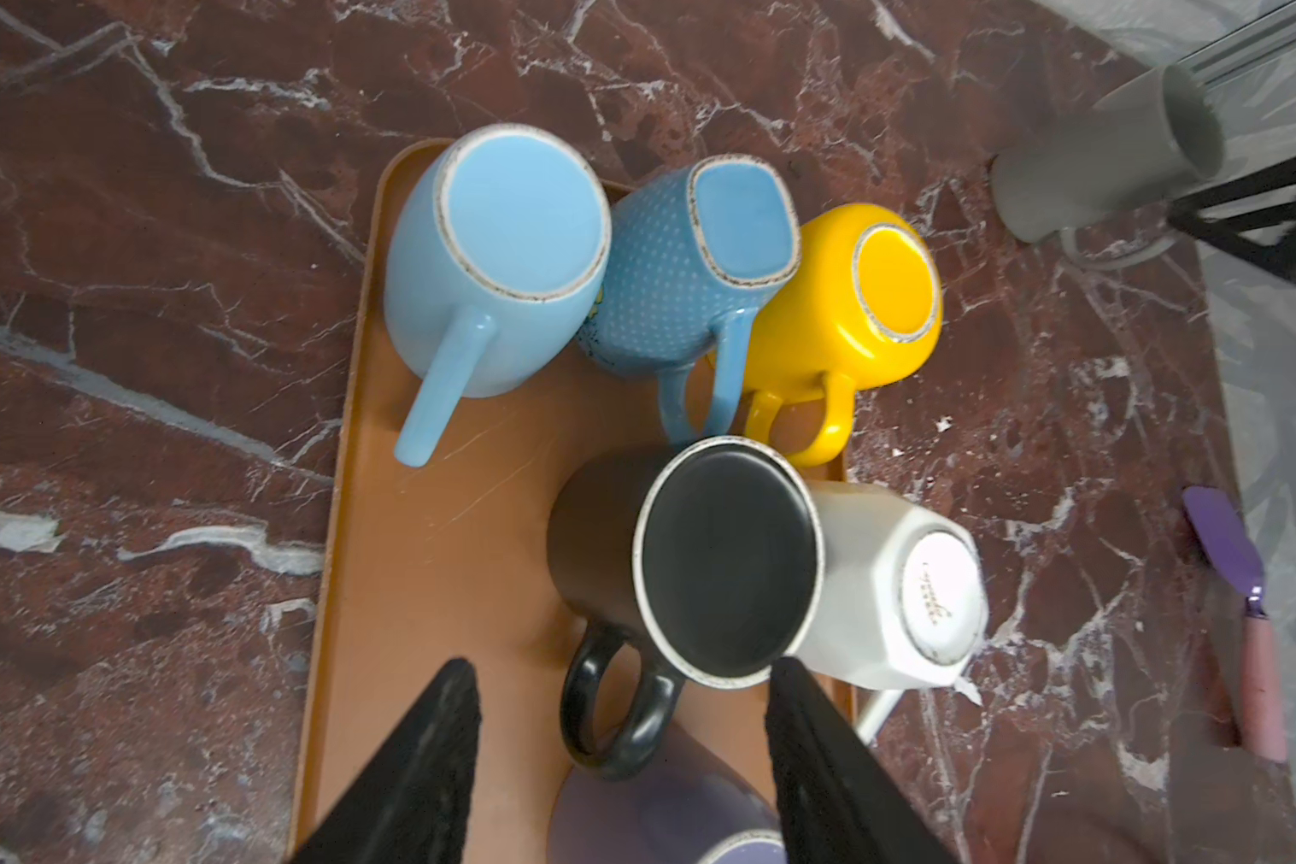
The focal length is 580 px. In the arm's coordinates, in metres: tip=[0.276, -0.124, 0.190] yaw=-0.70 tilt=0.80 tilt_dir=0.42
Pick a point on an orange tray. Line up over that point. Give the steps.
Orange tray: pixel (435, 588)
Going straight down, the gripper lands at: (452, 582)
Error right in the image ≈ -0.007 m
Error up in the image ≈ -0.002 m
Image right, in the arm's axes = (cos(yaw), sin(yaw)) = (cos(-0.70), sin(-0.70)) = (0.765, -0.644)
Image up, in the arm's axes = (-sin(yaw), cos(yaw)) = (0.644, 0.765)
Move = error right × image right + error up × image up = -0.007 × (0.765, -0.644) + (-0.002) × (0.644, 0.765) = (-0.007, 0.003) m
Goal = tip + move = (0.276, -0.124) + (-0.007, 0.003) = (0.269, -0.121) m
Distance to move = √((-0.007)² + 0.003²) = 0.008 m
Lined up before moving (within 0.02 m)? 0.008 < 0.02, so yes
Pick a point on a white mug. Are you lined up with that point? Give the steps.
White mug: pixel (896, 631)
Going straight down, the gripper lands at: (452, 582)
Error right in the image ≈ 0.140 m
Error up in the image ≈ -0.013 m
Image right, in the arm's axes = (cos(yaw), sin(yaw)) = (cos(-0.70), sin(-0.70)) = (0.765, -0.644)
Image up, in the arm's axes = (-sin(yaw), cos(yaw)) = (0.644, 0.765)
Move = error right × image right + error up × image up = 0.140 × (0.765, -0.644) + (-0.013) × (0.644, 0.765) = (0.099, -0.100) m
Goal = tip + move = (0.276, -0.124) + (0.099, -0.100) = (0.375, -0.224) m
Distance to move = √(0.099² + (-0.100)²) = 0.141 m
Lined up (within 0.02 m)? 0.141 ≥ 0.02, so no
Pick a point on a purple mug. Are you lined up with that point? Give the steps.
Purple mug: pixel (674, 823)
Going straight down, the gripper lands at: (452, 582)
Error right in the image ≈ 0.072 m
Error up in the image ≈ -0.074 m
Image right, in the arm's axes = (cos(yaw), sin(yaw)) = (cos(-0.70), sin(-0.70)) = (0.765, -0.644)
Image up, in the arm's axes = (-sin(yaw), cos(yaw)) = (0.644, 0.765)
Move = error right × image right + error up × image up = 0.072 × (0.765, -0.644) + (-0.074) × (0.644, 0.765) = (0.007, -0.103) m
Goal = tip + move = (0.276, -0.124) + (0.007, -0.103) = (0.283, -0.227) m
Distance to move = √(0.007² + (-0.103)²) = 0.103 m
Lined up (within 0.02 m)? 0.103 ≥ 0.02, so no
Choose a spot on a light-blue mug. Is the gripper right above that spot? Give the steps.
Light-blue mug: pixel (708, 249)
Going straight down, the gripper lands at: (452, 582)
Error right in the image ≈ 0.068 m
Error up in the image ≈ 0.115 m
Image right, in the arm's axes = (cos(yaw), sin(yaw)) = (cos(-0.70), sin(-0.70)) = (0.765, -0.644)
Image up, in the arm's axes = (-sin(yaw), cos(yaw)) = (0.644, 0.765)
Move = error right × image right + error up × image up = 0.068 × (0.765, -0.644) + 0.115 × (0.644, 0.765) = (0.126, 0.044) m
Goal = tip + move = (0.276, -0.124) + (0.126, 0.044) = (0.402, -0.080) m
Distance to move = √(0.126² + 0.044²) = 0.133 m
Lined up (within 0.02 m)? 0.133 ≥ 0.02, so no
